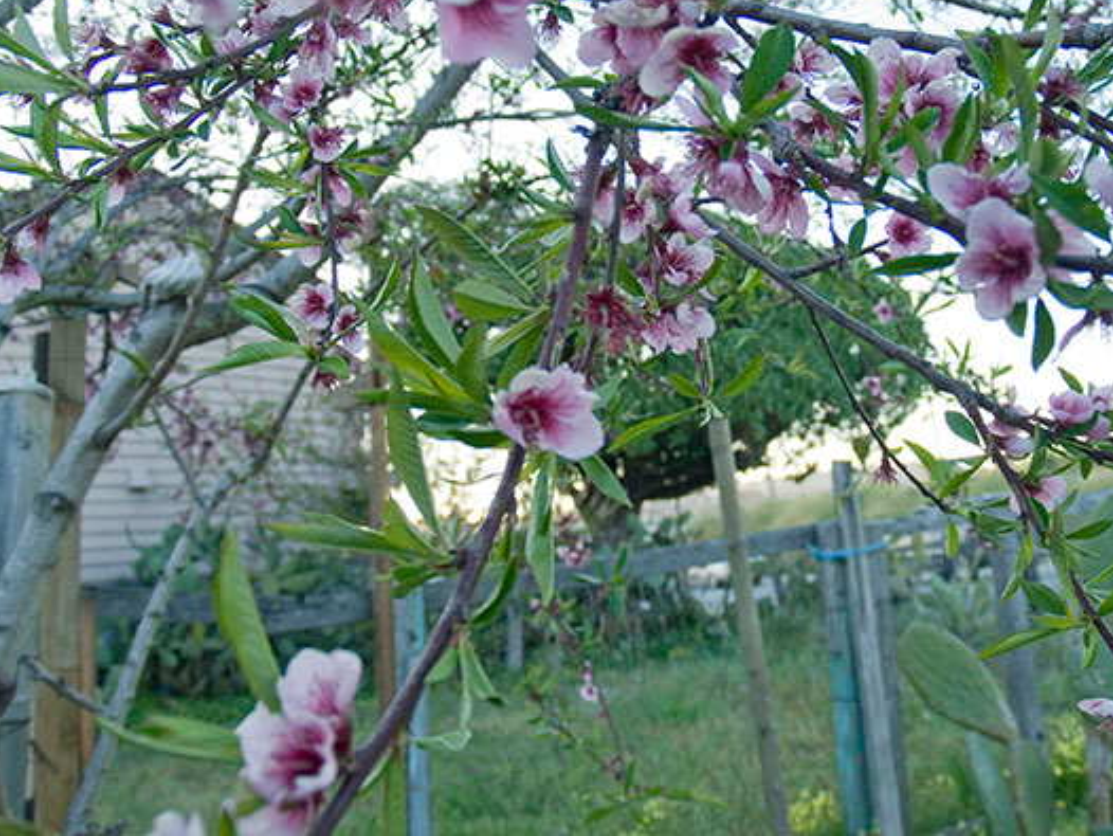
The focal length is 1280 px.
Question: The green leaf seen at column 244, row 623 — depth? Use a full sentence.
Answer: From the viewpoint of this photo, the green leaf seen at column 244, row 623 is 489 millimeters away.

